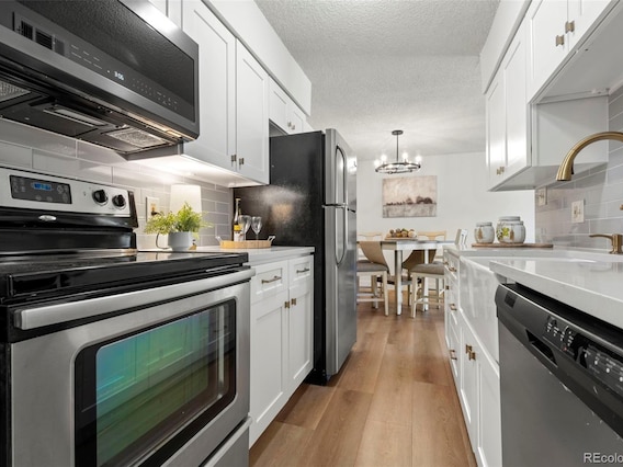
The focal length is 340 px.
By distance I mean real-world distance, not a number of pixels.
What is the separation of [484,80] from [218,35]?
6.75 feet

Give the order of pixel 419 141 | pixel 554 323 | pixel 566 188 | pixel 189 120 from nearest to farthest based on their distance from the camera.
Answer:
pixel 554 323, pixel 189 120, pixel 566 188, pixel 419 141

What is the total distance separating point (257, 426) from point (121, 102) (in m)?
1.37

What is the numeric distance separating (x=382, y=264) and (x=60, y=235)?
3704mm

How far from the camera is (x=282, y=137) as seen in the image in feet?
7.77

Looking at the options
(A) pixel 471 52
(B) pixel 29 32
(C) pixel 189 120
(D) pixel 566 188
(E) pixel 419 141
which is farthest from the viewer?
(E) pixel 419 141

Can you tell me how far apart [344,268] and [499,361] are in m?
1.56

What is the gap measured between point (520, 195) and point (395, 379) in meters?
4.91

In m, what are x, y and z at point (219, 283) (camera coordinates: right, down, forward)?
(-0.31, 0.17, 1.14)

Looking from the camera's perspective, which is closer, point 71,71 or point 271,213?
point 71,71

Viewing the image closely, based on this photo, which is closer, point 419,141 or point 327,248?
point 327,248

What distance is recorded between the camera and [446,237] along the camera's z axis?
6.19 meters

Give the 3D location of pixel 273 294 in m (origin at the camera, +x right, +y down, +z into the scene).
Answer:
(-0.19, 0.30, 1.67)

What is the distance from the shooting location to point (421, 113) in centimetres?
420

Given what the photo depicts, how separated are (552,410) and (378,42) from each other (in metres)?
2.71

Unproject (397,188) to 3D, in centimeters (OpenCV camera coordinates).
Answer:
(162, -86, 652)

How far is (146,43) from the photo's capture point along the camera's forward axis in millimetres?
1209

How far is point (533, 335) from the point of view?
2.16 ft

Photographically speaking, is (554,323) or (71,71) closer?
(554,323)

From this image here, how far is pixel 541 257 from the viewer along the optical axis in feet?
5.12

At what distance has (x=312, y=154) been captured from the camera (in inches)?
89.6

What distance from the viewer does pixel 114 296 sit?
0.75 meters

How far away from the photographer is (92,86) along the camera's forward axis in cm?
99
